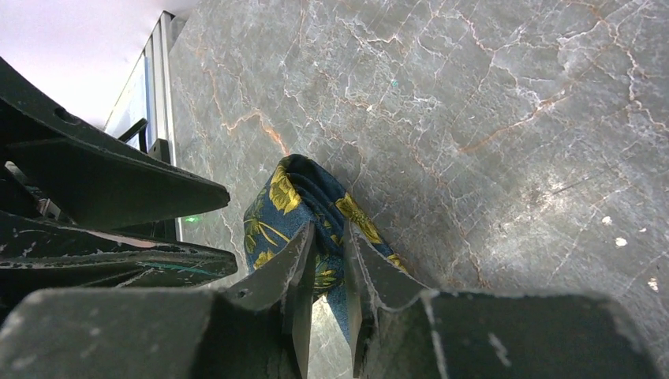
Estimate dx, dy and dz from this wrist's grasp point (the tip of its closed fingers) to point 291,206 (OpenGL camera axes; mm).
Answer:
(-17, 10, -6)

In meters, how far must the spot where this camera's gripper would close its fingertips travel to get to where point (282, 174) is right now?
0.036

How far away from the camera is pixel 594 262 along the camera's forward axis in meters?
0.109

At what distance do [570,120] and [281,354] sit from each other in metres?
0.122

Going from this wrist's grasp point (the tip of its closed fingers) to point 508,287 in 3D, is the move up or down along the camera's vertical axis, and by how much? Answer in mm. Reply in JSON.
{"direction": "down", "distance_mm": 19}

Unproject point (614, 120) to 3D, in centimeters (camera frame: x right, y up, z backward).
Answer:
(9.2, 2.3, -11.0)

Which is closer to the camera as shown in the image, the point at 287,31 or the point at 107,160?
the point at 107,160

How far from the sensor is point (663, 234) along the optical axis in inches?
3.90

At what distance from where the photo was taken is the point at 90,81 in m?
0.540

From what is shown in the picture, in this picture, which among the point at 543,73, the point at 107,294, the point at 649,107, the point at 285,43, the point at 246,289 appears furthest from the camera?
the point at 285,43

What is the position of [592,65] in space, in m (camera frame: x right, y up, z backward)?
(0.090, 0.043, -0.117)

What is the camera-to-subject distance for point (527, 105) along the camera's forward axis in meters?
0.129

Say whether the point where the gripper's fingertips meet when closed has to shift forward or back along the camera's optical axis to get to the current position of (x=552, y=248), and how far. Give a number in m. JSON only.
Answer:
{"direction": "back", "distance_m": 0.032}

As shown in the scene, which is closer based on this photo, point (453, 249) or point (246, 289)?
point (246, 289)

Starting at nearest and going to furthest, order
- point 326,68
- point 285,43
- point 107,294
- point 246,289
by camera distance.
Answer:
point 107,294
point 246,289
point 326,68
point 285,43

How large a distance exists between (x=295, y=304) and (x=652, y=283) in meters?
0.104

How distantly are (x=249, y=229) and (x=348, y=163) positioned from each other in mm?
64

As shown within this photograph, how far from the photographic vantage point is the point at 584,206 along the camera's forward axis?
11.3cm

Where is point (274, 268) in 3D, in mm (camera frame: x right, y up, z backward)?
(-16, -21, -94)

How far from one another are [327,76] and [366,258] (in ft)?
0.475

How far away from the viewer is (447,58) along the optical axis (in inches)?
6.15

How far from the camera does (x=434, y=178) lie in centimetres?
15.2

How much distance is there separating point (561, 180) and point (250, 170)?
0.201 m

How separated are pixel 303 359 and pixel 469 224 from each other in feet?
0.272

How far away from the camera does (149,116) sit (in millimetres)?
447

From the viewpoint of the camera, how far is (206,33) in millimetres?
360
